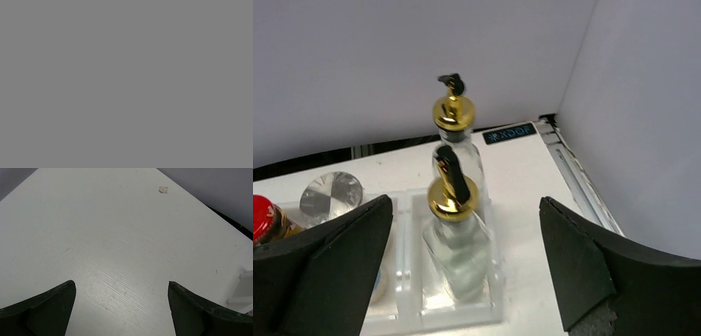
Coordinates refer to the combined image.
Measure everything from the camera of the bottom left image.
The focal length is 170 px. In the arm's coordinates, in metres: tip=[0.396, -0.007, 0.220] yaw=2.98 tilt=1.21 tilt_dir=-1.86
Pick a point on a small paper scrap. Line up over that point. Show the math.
Small paper scrap: at (163, 189)
Spot straight below the gripper: (93, 302)
Offset right in the picture ~ 0.168 m
Offset up in the picture ~ 0.311 m
Picture right, in the arm's axes = (cos(yaw), sin(yaw)) = (cos(2.98), sin(2.98)) = (-0.987, 0.161)
Picture up, in the arm's axes = (-sin(yaw), cos(yaw)) = (-0.161, -0.987)
Move = offset right * picture right + offset up * picture up = 0.168 * (-0.987, 0.161) + 0.311 * (-0.161, -0.987) = (-0.216, -0.280) m
Target = tip + move = (0.396, -0.007) + (-0.216, -0.280) = (0.180, -0.287) m
Distance to move = sqrt((-0.216)**2 + (-0.280)**2) = 0.354 m
Already lined up (within 0.02 m)? 0.354 >= 0.02, so no
